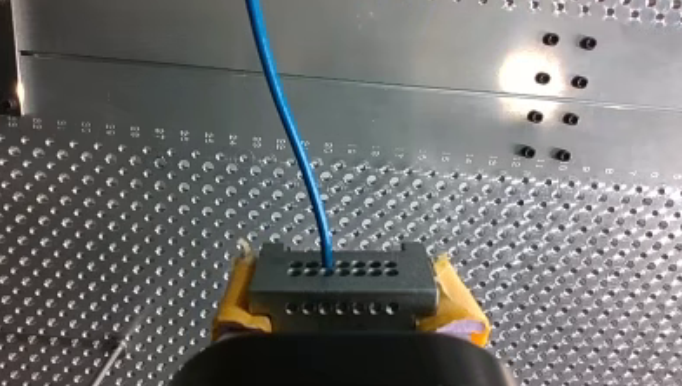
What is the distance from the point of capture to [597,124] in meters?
0.438

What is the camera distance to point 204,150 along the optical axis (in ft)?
1.436

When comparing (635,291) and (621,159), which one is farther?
(635,291)

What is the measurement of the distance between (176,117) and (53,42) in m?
0.108

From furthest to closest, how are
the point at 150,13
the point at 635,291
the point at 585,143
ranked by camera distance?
the point at 635,291, the point at 585,143, the point at 150,13

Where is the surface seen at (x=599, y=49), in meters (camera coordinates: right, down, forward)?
(0.204, -0.113, 0.421)

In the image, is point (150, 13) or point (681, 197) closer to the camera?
point (150, 13)

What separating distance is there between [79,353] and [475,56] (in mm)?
445

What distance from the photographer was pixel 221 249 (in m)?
0.463

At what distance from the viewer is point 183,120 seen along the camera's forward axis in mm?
431

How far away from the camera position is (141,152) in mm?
437

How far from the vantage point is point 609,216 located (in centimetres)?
46.2

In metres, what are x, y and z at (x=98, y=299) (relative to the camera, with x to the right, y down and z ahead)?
(-0.221, 0.098, 0.475)

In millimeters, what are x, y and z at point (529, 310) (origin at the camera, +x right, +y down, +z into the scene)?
(175, 109, 487)

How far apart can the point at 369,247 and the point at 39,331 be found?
318mm

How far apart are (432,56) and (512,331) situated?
265mm

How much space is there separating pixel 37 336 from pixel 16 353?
0.033 metres

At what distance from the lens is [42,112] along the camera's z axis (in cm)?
42.6

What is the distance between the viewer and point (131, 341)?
48.8 centimetres

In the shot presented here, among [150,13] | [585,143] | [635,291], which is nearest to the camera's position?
[150,13]

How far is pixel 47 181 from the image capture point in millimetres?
443

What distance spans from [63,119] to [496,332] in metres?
0.425
